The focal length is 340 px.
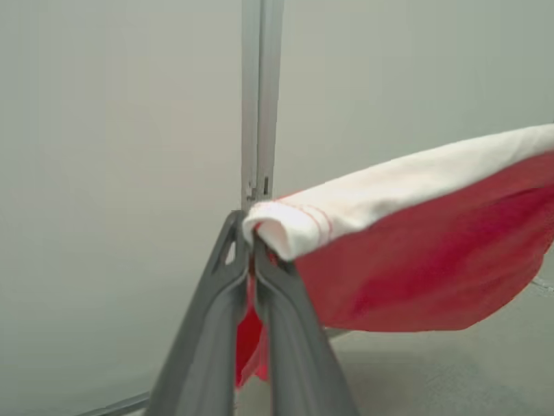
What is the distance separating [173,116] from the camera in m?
0.468

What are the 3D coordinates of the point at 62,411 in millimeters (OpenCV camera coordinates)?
(-374, 358, 538)

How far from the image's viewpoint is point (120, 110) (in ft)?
1.403

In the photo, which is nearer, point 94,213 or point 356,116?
point 94,213

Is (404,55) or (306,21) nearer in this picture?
(306,21)

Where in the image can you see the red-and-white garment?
(435, 242)

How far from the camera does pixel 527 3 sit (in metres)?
0.800

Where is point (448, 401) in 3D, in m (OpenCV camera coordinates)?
(0.174, 0.197, 0.358)

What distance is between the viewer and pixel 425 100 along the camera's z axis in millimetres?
743

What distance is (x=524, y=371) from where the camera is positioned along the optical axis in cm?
41.2

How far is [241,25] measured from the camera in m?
0.475

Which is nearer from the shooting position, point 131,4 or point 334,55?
point 131,4

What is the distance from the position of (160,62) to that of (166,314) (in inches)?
16.59

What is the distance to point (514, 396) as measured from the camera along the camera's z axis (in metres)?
0.375

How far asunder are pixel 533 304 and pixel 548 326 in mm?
60

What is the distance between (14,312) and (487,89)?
3.487 ft

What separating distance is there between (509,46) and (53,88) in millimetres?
956

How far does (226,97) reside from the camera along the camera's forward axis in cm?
50.3
